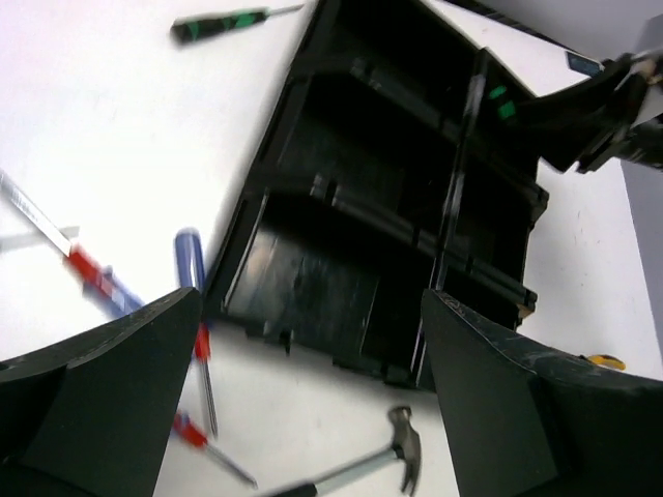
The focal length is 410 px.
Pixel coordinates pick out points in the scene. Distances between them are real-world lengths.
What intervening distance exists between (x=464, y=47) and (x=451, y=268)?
246mm

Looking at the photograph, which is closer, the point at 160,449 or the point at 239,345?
the point at 160,449

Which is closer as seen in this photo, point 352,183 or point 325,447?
point 325,447

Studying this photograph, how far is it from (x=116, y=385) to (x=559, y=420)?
9.0cm

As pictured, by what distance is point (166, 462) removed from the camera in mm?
305

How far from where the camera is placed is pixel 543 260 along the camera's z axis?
56.0 cm

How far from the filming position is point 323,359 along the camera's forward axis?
38.0cm

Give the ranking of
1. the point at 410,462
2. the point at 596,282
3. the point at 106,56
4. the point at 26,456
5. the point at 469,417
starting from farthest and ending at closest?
the point at 596,282 > the point at 410,462 > the point at 106,56 > the point at 469,417 > the point at 26,456

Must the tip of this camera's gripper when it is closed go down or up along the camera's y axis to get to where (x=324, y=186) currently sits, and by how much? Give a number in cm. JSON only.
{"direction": "up", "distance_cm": 6.7}

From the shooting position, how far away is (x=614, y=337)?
2.012ft

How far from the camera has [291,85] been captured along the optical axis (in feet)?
1.206

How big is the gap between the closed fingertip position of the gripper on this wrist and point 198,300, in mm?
42

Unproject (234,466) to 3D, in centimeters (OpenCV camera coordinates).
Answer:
(-7.2, 17.2, 32.4)

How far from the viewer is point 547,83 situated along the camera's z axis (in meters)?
0.638

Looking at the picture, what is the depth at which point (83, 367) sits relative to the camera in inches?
3.16

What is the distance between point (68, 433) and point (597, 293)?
70.6 cm

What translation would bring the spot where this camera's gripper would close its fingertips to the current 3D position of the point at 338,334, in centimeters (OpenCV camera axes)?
(1.9, 6.2, 23.8)

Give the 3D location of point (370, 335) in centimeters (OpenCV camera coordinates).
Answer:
(4.5, 8.1, 39.5)

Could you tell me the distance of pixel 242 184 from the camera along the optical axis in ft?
1.206

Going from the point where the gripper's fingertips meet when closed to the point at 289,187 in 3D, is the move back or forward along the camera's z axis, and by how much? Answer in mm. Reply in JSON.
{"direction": "forward", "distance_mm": 167}

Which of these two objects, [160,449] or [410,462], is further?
[410,462]

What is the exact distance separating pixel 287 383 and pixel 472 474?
0.276 metres

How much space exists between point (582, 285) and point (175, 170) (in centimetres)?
57.9

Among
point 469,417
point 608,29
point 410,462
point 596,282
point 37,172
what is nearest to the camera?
point 469,417

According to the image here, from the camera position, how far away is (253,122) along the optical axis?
38.3cm

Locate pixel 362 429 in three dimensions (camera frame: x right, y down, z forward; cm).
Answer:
(3.7, 16.9, 38.7)

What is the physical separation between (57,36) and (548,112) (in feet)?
1.500
